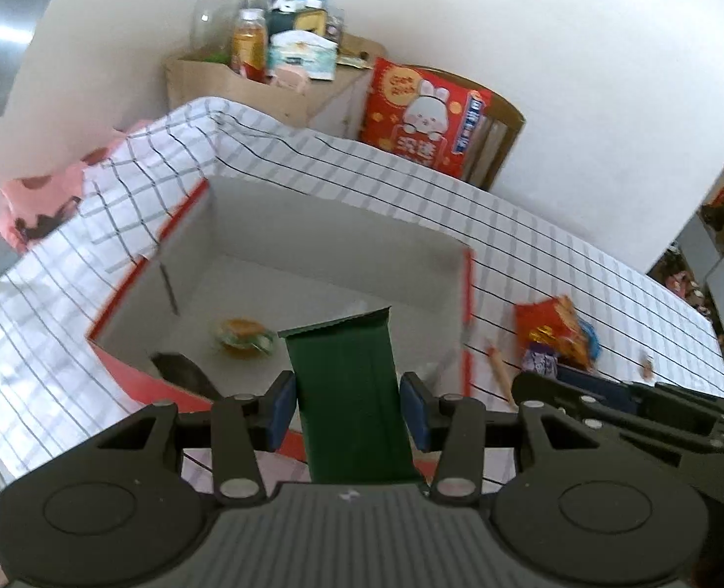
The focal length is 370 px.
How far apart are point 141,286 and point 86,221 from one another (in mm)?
218

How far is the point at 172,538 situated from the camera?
0.137 feet

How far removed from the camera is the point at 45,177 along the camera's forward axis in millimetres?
414

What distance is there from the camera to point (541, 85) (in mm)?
902

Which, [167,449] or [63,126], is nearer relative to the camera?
[167,449]

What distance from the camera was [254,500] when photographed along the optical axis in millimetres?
56

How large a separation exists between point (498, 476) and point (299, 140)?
1.877 ft

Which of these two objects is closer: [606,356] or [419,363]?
[419,363]

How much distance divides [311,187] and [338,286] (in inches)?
7.39

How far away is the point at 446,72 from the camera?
0.958 meters

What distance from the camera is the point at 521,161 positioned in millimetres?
1106

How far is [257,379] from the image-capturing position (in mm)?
328

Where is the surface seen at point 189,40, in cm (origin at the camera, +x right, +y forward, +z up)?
(-33.2, 53.5, 49.7)

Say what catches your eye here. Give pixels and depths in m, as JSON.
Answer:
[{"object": "red box", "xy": [342, 254], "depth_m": 0.382}, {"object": "dark green packet", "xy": [340, 352], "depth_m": 0.143}, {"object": "thin stick snack", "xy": [497, 367], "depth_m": 0.383}]

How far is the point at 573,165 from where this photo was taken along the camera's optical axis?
104.3cm

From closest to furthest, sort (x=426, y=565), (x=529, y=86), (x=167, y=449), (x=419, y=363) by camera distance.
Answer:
(x=426, y=565)
(x=167, y=449)
(x=419, y=363)
(x=529, y=86)

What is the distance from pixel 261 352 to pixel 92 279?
228mm

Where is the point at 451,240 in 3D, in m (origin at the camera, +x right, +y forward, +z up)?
(0.085, 0.342, 0.051)
